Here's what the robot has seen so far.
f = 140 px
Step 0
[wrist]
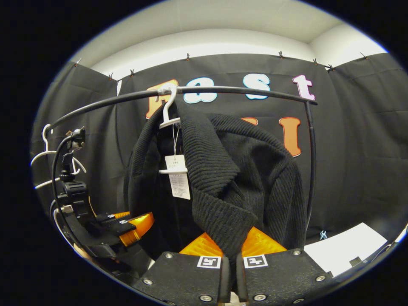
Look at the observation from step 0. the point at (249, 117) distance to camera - 88.6cm
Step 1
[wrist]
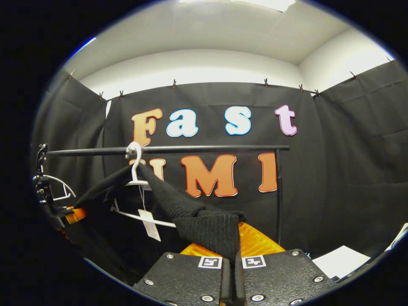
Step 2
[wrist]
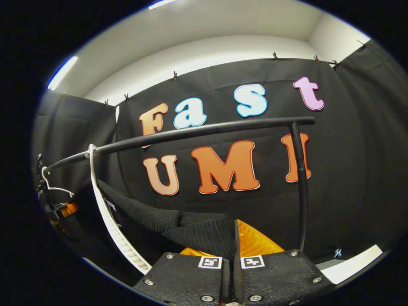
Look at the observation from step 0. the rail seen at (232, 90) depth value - 28.2cm
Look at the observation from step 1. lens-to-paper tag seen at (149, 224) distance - 26.2cm
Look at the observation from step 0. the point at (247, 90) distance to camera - 28.8cm
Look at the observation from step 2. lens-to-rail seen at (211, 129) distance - 22.6cm
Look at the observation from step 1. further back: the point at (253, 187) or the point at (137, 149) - the point at (253, 187)
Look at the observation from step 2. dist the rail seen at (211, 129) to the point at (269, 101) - 75.1cm
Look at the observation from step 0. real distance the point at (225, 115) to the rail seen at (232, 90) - 13.2cm
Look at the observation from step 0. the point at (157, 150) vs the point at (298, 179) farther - the point at (157, 150)
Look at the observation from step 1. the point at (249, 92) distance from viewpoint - 105.3cm
